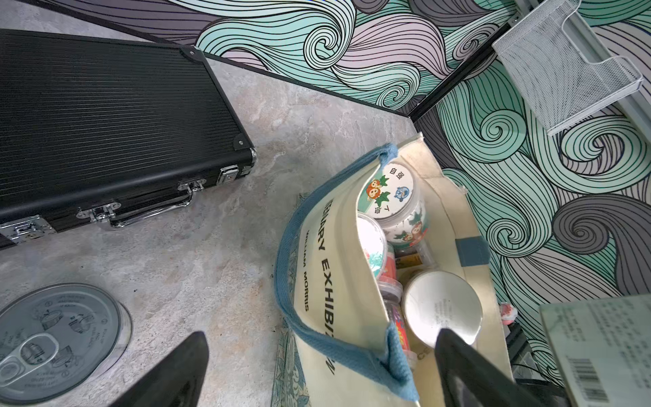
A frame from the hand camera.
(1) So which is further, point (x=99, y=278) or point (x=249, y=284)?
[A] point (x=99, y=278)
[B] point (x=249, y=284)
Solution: B
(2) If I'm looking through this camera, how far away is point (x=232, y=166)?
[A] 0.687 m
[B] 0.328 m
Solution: B
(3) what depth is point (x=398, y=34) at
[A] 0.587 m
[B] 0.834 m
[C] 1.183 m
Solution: A
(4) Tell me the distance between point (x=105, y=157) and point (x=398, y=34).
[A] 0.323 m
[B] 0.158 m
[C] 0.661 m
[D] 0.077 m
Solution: C
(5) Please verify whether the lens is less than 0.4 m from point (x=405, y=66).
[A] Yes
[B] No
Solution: B
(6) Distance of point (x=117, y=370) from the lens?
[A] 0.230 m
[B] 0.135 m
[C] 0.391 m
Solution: A
